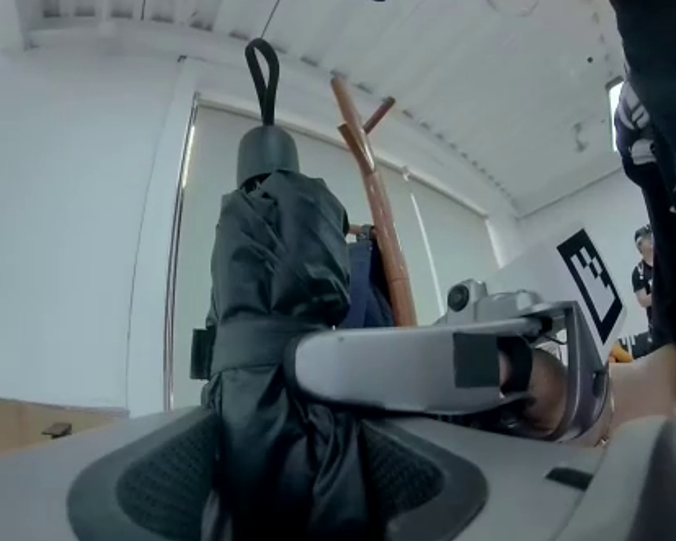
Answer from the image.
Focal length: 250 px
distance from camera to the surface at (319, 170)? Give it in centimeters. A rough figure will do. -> Depth: 159 cm.
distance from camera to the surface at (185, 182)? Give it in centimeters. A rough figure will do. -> Depth: 98 cm.
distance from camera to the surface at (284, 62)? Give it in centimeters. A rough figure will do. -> Depth: 127 cm.
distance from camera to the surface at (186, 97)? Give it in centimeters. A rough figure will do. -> Depth: 88 cm.
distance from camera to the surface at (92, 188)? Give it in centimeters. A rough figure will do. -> Depth: 54 cm.
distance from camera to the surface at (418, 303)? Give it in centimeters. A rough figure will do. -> Depth: 175 cm.
